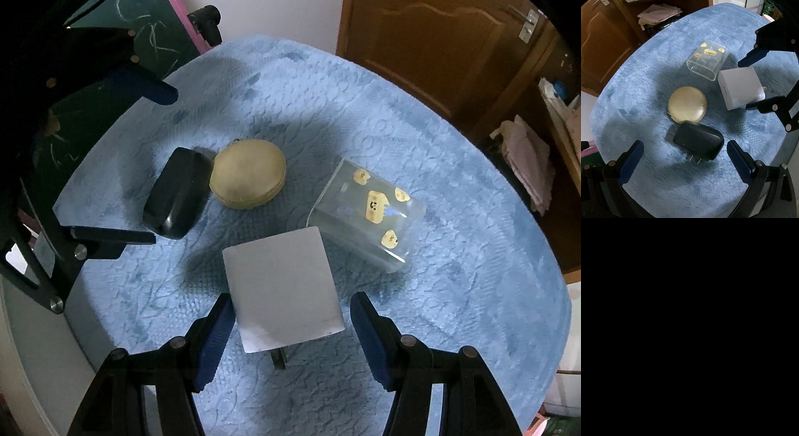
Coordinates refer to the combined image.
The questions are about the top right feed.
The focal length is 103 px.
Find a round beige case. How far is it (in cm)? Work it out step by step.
Location: (687, 104)
Edge pixels: (668, 104), (707, 105)
Apparent span = sqrt((707 - 668)^2 + (105 - 104)^2) = 39 px
Real span: about 5.2 cm
Depth = focal length * real span / apparent span = 103 * 5.2 / 39 = 13.7 cm
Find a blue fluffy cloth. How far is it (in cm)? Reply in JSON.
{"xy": [643, 80], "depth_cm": 16.9}
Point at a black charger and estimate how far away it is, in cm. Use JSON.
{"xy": [697, 142], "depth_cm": 11.1}
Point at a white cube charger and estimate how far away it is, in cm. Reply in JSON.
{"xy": [739, 87], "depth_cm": 11.4}
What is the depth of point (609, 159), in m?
0.153
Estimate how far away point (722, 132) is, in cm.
13.3
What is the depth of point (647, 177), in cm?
13.7
